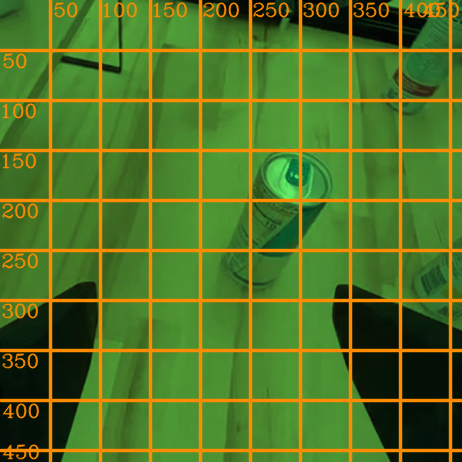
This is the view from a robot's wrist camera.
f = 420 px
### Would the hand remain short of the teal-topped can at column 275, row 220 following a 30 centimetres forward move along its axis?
No

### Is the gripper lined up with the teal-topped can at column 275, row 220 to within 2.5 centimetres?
No

